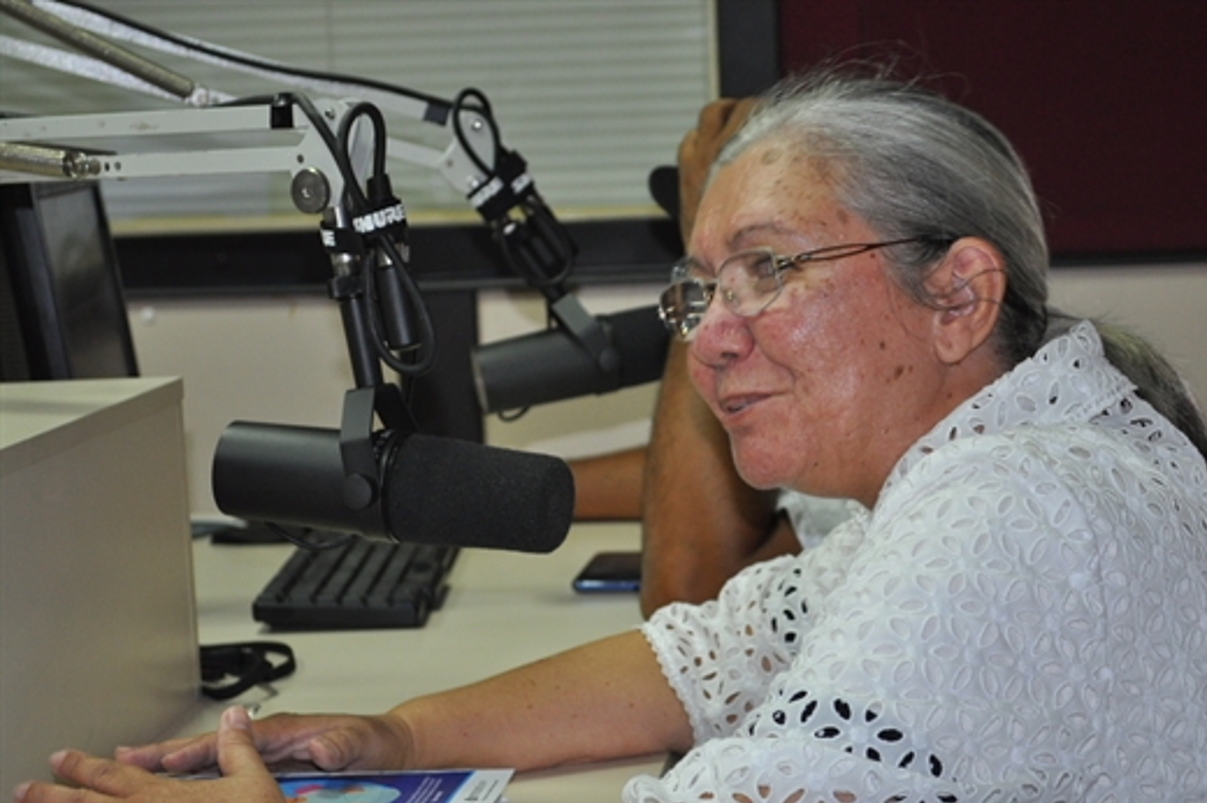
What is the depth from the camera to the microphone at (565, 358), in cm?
175.8
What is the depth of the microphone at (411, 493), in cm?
112.1
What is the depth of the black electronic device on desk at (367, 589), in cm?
196.3
